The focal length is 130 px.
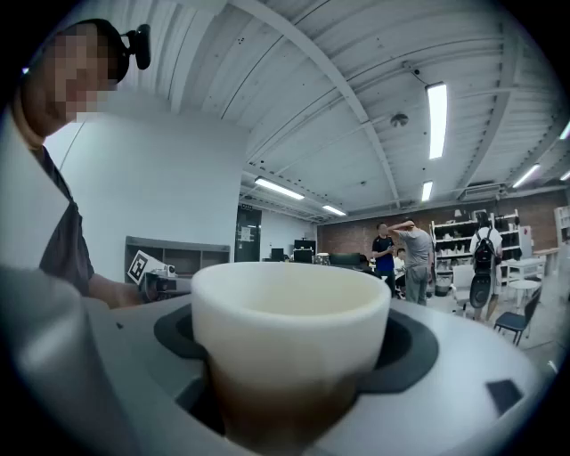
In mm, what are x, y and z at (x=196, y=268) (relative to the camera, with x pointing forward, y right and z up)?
(1067, -836, -375)

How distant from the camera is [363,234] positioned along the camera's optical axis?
4590mm

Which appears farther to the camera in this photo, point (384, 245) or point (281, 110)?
point (384, 245)

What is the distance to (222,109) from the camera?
1.212 metres

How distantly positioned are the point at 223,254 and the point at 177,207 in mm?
622

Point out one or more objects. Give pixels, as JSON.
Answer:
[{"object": "cup", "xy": [289, 312]}]

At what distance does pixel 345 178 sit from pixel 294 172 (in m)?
1.168

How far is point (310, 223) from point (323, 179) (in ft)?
9.326

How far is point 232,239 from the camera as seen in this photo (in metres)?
1.356

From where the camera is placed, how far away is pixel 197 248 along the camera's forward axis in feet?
3.524

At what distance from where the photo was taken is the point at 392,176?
2148mm

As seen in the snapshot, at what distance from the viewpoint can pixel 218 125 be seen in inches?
51.26

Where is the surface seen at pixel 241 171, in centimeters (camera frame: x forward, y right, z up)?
(149.9, -55.0, 67.5)

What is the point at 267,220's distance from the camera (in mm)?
4529

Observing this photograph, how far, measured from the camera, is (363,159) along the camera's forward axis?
2095 mm

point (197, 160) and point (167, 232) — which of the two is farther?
point (197, 160)

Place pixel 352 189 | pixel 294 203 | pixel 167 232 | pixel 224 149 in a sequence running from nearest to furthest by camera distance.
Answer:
pixel 167 232, pixel 224 149, pixel 352 189, pixel 294 203

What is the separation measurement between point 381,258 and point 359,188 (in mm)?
1886
